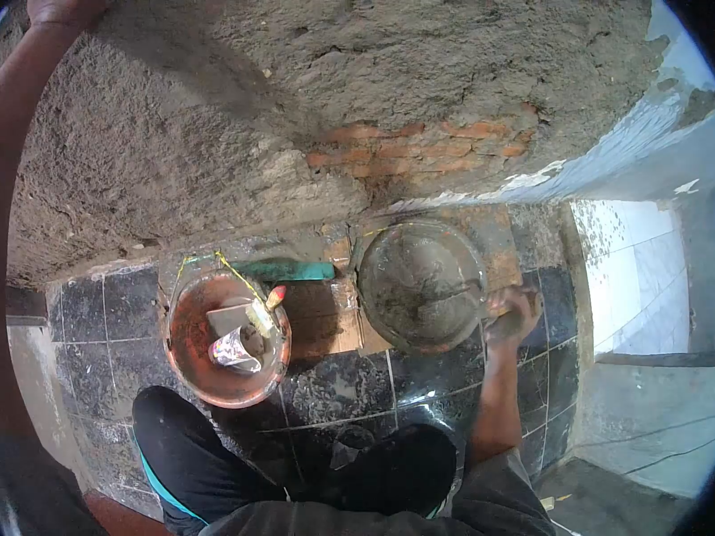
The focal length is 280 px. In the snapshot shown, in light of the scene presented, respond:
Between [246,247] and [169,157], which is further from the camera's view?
[246,247]

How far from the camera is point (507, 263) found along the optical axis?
819 mm

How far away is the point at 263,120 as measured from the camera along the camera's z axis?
305 millimetres

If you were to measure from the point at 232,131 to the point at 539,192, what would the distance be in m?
0.918

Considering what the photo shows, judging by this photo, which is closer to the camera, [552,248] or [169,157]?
[169,157]

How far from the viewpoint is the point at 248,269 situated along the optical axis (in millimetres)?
679

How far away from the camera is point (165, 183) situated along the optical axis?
366mm

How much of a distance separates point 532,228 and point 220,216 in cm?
100.2

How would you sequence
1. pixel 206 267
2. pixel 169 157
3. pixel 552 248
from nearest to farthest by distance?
pixel 169 157 < pixel 206 267 < pixel 552 248

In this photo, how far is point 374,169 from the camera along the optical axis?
0.555 metres

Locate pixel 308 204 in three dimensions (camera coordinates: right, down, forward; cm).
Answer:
(-11.0, -14.3, 60.8)

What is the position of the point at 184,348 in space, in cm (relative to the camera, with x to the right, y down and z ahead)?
(-39.2, 18.4, 52.0)

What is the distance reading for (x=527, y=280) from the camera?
832mm

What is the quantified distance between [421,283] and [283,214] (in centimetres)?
36.6

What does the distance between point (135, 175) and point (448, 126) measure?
53.0 cm

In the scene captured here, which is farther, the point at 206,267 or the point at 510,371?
the point at 206,267

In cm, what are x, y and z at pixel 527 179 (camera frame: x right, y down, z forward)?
(48.1, -24.6, 64.0)

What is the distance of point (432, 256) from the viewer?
2.118ft

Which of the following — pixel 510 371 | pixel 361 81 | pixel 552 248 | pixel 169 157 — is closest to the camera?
pixel 361 81

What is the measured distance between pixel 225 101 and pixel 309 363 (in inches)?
24.91

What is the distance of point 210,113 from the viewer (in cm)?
25.8

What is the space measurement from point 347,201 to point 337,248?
151mm

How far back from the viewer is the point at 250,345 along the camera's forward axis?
2.082 ft
